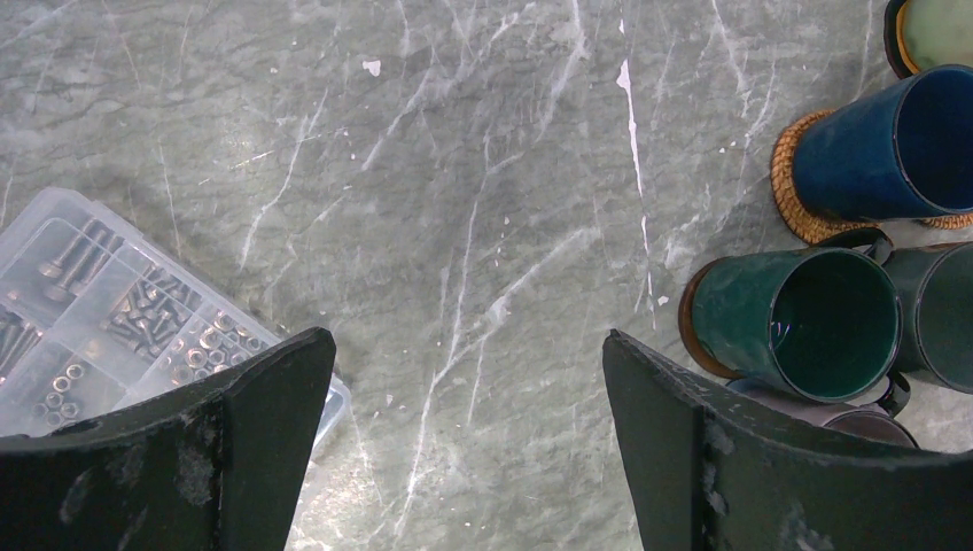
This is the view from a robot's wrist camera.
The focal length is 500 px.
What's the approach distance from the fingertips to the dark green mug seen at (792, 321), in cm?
12.5 cm
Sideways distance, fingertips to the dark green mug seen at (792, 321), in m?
right by 0.230 m
